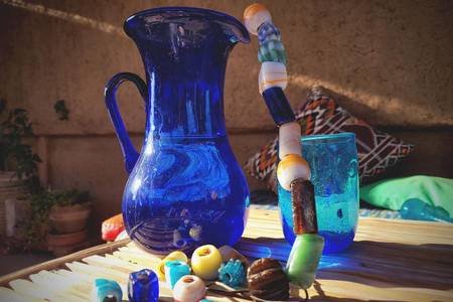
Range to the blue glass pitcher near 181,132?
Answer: 49.3 cm
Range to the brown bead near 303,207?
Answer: 43.4 cm
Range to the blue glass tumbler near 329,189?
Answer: 49.8 cm
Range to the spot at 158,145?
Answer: 50.3 cm
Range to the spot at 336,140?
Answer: 49.7 cm
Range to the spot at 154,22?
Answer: 47.5 cm
